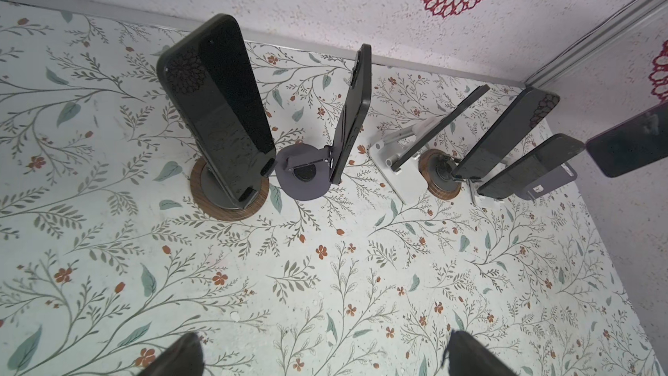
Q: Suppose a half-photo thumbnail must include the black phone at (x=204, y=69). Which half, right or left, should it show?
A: Left.
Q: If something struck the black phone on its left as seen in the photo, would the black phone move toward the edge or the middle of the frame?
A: The middle.
